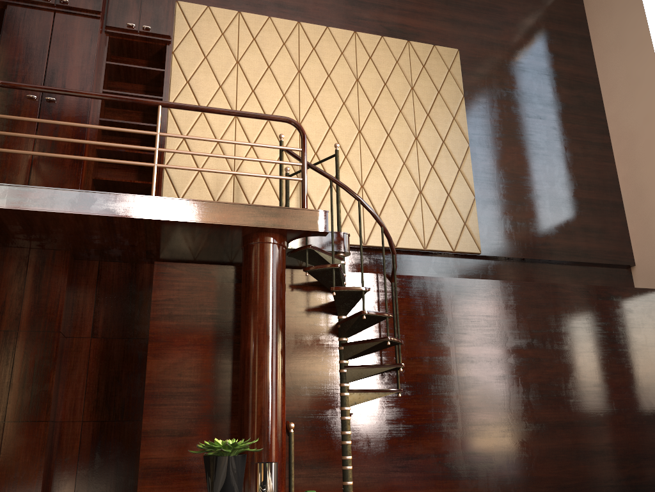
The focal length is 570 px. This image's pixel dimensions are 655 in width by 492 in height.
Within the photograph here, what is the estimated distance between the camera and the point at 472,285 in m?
4.73

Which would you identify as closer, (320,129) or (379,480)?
(379,480)

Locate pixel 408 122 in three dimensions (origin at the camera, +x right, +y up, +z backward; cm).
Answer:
(82, 126, -576)

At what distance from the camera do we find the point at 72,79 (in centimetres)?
446

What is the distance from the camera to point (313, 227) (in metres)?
3.97

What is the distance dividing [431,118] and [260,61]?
182 cm

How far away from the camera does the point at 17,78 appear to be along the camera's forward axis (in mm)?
4337

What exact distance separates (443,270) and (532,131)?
2017mm

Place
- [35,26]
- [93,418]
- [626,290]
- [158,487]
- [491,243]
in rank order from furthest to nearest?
[491,243]
[626,290]
[35,26]
[93,418]
[158,487]

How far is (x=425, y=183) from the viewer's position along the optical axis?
559cm

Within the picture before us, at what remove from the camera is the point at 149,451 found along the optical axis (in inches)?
146

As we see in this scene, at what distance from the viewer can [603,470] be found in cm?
455

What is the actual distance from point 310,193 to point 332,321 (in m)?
1.40

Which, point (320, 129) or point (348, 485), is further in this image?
point (320, 129)

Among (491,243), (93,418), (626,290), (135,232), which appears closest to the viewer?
(135,232)

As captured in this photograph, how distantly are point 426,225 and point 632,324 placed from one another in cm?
202

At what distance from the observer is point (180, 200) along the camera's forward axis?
12.3ft

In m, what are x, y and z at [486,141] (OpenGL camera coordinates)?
(1.68, 1.11, -6.00)

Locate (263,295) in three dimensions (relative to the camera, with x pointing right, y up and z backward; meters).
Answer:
(-0.43, -0.33, -3.82)

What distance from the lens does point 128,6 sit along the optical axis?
4.94 metres

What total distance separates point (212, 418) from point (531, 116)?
468cm

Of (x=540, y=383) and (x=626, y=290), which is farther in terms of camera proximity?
(x=626, y=290)

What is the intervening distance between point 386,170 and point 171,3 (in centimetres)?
247
